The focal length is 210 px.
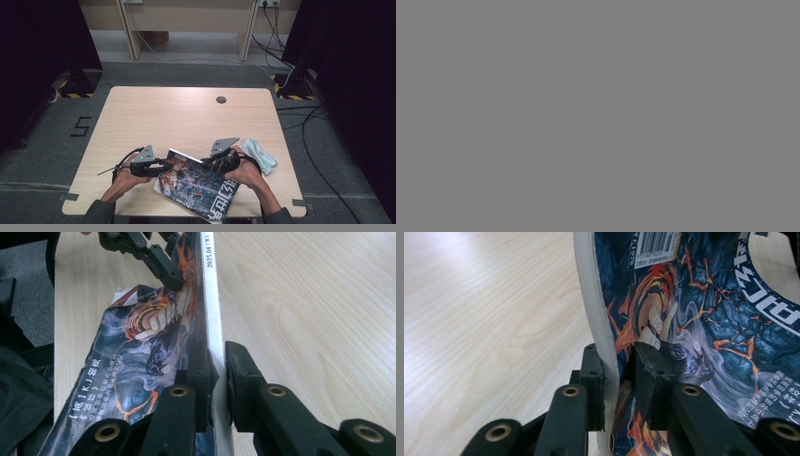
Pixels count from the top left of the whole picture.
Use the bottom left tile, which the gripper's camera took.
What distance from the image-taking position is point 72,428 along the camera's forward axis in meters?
0.176

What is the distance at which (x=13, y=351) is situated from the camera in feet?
1.096

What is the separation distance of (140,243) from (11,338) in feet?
1.383

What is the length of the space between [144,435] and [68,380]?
6.96 inches

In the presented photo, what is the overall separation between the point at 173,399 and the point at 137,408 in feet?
0.427

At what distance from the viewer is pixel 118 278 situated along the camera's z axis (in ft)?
0.905

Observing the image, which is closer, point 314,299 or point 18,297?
point 314,299

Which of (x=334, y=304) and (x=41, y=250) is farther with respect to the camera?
(x=41, y=250)

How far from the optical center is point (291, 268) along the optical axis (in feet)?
0.903

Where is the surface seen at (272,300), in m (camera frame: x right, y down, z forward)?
(0.089, -0.052, 0.248)

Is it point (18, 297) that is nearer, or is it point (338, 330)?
point (338, 330)

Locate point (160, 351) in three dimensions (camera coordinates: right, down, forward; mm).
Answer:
(-38, 8, 208)

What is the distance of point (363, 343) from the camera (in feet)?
0.704

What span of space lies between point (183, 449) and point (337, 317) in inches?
9.86

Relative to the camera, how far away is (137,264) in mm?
288

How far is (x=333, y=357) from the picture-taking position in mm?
207

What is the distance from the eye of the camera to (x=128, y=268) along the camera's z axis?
0.285 m
